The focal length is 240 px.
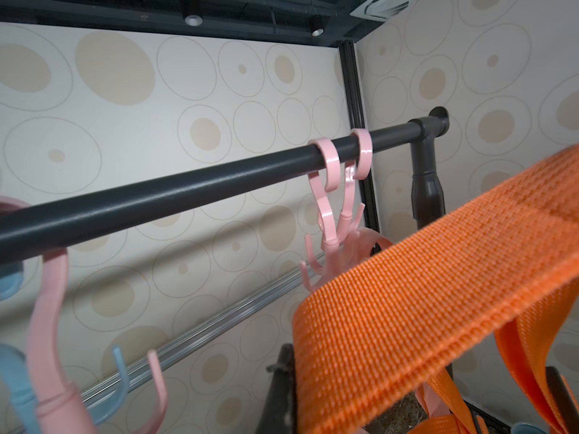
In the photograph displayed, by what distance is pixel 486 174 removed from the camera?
0.498 metres

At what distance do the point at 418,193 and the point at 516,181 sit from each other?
20.0 centimetres

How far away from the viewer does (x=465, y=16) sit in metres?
0.462

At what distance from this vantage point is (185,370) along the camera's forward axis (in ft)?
1.623

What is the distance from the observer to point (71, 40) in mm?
368

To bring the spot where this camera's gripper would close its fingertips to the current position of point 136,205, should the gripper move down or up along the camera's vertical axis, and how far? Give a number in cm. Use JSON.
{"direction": "up", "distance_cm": 5.5}

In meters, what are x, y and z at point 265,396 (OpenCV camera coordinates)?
(-0.060, 0.418, 0.607)

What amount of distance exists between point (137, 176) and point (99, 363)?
29.7cm

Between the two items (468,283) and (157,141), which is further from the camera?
(157,141)

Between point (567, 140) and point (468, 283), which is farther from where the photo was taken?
point (567, 140)

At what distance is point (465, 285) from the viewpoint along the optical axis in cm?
6.5

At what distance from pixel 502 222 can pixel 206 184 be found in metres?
0.122

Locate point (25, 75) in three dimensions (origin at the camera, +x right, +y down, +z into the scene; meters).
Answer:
(-0.361, -0.182, 0.345)

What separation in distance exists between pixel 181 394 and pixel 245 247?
29.9 cm

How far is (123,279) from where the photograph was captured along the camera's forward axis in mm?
423

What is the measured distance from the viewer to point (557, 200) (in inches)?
2.73

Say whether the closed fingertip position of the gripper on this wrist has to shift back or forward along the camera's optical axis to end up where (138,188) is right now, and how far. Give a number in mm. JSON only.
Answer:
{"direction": "forward", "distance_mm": 21}

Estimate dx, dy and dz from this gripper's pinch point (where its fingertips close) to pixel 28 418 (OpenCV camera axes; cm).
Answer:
(-11.6, 3.1, 1.3)

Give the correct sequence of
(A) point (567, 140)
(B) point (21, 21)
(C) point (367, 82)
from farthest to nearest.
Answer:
1. (C) point (367, 82)
2. (A) point (567, 140)
3. (B) point (21, 21)

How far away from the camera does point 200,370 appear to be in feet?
1.681

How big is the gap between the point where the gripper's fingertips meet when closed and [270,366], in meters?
0.590

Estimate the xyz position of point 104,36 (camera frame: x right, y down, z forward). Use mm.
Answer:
(-287, -264, 388)

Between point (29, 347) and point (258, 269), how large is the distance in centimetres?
46.7

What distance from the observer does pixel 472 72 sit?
47.3cm

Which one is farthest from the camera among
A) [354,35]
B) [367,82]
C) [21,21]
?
[367,82]

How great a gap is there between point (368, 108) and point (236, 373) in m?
0.721

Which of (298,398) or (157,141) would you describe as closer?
(298,398)
